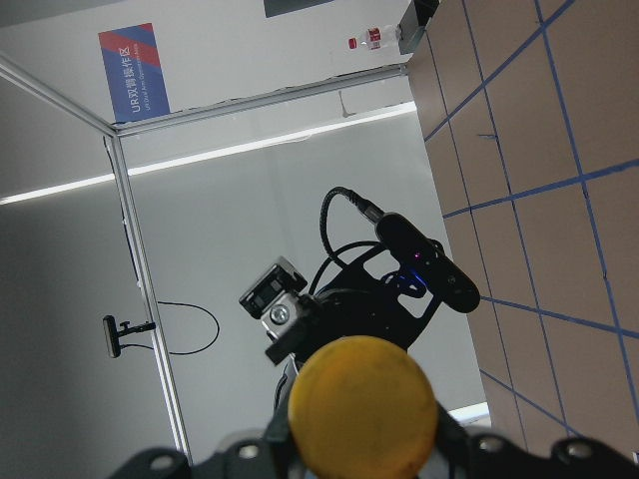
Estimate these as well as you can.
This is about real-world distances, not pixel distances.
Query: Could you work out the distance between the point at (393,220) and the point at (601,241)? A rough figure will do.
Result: 50 centimetres
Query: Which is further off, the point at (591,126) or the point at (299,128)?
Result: the point at (299,128)
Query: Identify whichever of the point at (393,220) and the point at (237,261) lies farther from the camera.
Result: the point at (237,261)
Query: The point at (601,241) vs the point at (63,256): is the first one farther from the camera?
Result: nope
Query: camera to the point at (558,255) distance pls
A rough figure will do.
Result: 82 centimetres
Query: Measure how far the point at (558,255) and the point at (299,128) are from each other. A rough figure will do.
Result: 183 centimetres
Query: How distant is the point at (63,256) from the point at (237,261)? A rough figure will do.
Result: 89 centimetres
